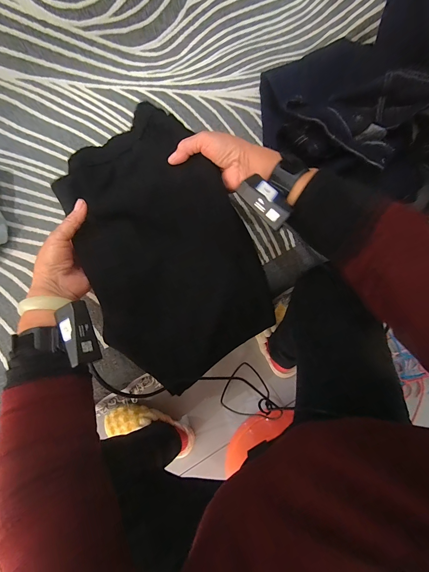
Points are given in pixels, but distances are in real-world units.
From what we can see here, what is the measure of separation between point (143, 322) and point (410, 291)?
0.342 meters

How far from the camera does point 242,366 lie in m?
0.784

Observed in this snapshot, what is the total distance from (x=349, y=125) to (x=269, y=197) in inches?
9.76

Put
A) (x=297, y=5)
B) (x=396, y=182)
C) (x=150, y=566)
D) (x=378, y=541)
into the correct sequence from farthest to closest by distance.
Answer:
(x=297, y=5), (x=396, y=182), (x=150, y=566), (x=378, y=541)

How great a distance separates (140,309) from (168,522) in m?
0.289

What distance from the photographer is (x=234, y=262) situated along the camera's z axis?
0.426 metres

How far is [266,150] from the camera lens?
1.093 feet

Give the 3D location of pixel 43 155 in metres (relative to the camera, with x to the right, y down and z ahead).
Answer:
(-0.320, -0.245, 0.497)

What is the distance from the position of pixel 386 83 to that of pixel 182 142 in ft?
1.176

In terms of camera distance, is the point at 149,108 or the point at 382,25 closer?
the point at 149,108

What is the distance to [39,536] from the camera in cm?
20.5

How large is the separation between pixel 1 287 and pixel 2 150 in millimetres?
267

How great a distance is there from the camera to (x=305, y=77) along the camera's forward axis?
484 millimetres

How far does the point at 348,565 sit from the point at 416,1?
698 mm

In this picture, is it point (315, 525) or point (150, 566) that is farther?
point (150, 566)

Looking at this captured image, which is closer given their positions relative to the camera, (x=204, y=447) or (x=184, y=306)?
(x=184, y=306)

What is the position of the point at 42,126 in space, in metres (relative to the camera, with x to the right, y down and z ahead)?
(-0.330, -0.305, 0.508)

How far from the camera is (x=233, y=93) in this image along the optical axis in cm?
52.8

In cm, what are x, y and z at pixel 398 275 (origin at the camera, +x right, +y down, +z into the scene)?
(18.3, -1.1, 26.3)

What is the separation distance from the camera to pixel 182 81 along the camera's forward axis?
1.759 feet

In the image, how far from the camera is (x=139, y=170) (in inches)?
15.59

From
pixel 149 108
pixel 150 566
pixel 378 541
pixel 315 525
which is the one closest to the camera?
pixel 378 541

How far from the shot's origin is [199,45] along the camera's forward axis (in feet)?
1.796
